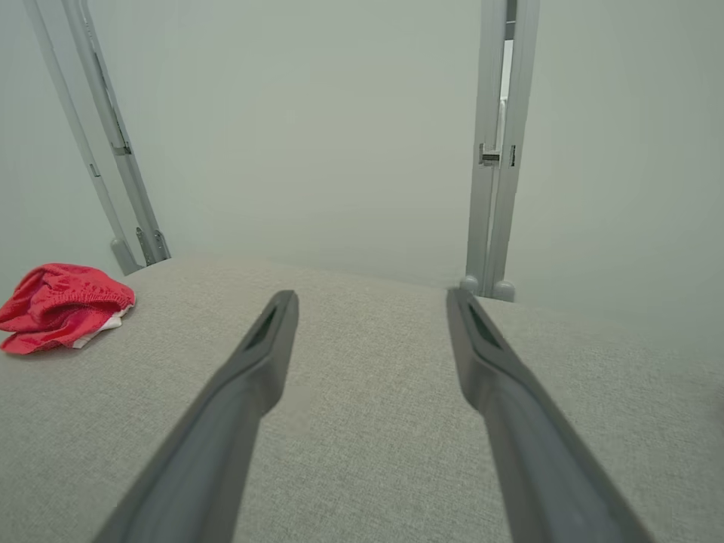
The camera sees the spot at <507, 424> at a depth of 7.2 centimeters.
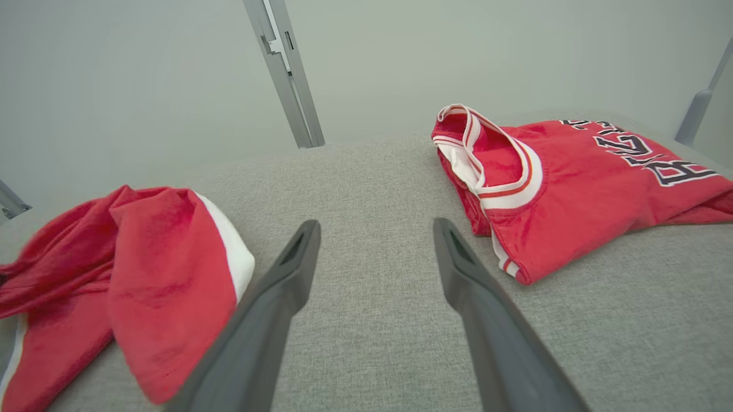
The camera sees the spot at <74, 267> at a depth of 22.3 centimeters.
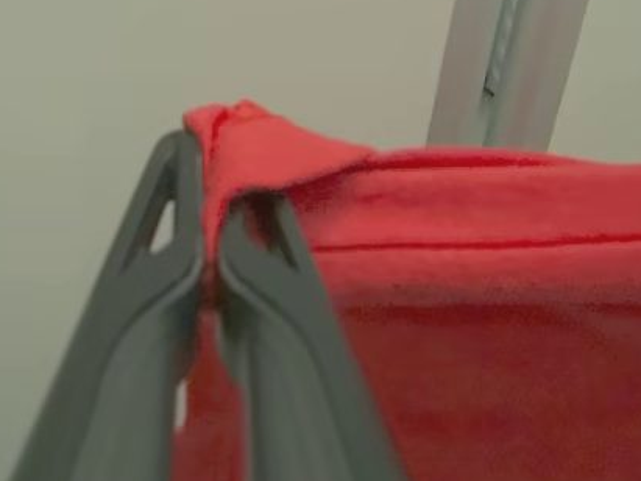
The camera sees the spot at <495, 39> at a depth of 46.9 centimeters.
